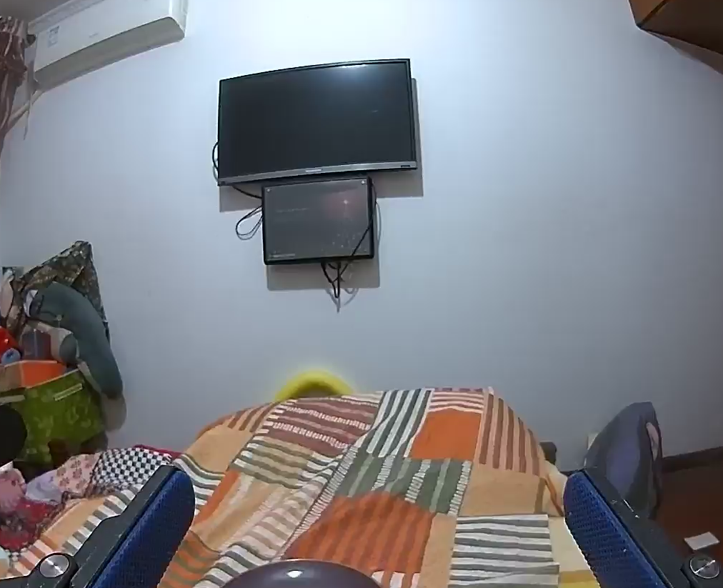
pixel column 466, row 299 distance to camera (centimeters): 156
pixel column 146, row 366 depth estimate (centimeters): 167
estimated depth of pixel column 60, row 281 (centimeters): 153
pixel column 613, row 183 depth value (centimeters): 149
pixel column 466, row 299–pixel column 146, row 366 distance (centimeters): 131
